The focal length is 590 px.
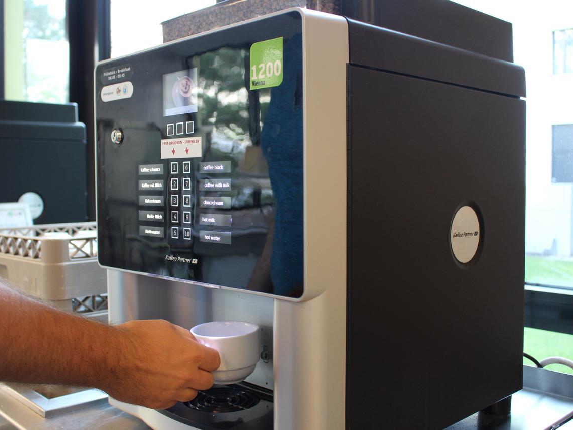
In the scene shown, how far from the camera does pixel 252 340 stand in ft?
1.73

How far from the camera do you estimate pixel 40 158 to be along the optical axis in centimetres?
145

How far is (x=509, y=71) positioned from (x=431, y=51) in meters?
0.15

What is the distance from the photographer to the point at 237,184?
1.64ft

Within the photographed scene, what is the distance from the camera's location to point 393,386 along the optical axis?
516mm

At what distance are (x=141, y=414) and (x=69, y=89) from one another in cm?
173

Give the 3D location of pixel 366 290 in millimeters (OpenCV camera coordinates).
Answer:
(65, 62, 487)

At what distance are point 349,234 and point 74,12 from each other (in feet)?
6.03

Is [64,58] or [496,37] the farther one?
[64,58]

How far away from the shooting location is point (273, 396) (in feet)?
1.65

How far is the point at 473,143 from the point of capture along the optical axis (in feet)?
1.94

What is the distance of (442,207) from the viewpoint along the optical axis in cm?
56

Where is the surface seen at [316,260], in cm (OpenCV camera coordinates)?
(2, 3, 45)

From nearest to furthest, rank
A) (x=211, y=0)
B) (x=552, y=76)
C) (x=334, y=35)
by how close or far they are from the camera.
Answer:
(x=334, y=35) < (x=552, y=76) < (x=211, y=0)

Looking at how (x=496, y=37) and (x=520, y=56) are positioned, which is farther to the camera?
(x=520, y=56)

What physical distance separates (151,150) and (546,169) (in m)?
0.69

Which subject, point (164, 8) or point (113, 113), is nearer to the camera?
point (113, 113)

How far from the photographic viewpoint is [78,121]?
2.08 meters

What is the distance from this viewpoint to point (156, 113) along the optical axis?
0.58 meters

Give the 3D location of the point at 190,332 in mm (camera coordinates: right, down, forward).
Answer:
(-91, 111, 558)

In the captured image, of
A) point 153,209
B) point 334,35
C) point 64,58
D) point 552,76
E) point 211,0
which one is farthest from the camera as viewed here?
point 64,58

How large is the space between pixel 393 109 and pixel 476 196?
0.15 m

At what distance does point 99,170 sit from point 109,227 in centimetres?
7
